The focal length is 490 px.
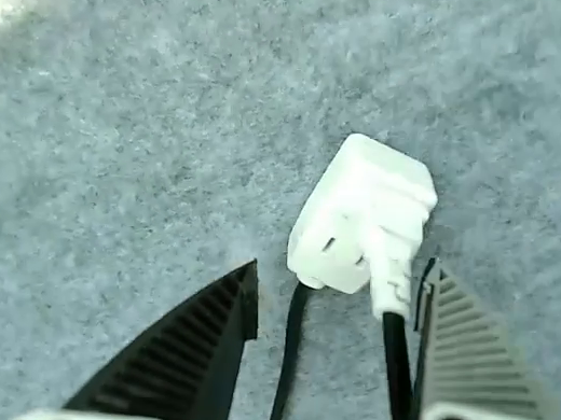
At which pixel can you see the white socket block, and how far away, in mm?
(365, 203), 140 mm

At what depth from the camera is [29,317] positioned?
0.632 ft

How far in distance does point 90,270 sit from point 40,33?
84 millimetres

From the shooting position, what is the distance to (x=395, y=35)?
0.142 meters

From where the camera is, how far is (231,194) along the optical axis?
0.167 metres

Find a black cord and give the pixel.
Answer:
(397,371)

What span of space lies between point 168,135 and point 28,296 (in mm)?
89

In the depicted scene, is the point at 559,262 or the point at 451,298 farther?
the point at 559,262

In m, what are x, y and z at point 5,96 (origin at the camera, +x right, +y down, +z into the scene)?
(-0.085, -0.035, 0.153)

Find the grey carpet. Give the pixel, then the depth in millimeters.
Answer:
(101, 142), 159 millimeters

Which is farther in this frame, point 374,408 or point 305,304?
point 374,408

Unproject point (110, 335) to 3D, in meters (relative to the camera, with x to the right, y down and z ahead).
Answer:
(-0.068, 0.050, 0.197)

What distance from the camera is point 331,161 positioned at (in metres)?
0.159

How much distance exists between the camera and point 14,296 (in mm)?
188

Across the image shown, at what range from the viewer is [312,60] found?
14.6 cm

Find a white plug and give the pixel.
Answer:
(392, 271)

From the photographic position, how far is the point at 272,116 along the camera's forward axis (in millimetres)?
154

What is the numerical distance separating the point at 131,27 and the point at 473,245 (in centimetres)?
13.4

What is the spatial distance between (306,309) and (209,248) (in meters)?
0.046

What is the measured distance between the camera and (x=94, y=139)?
15.8 centimetres
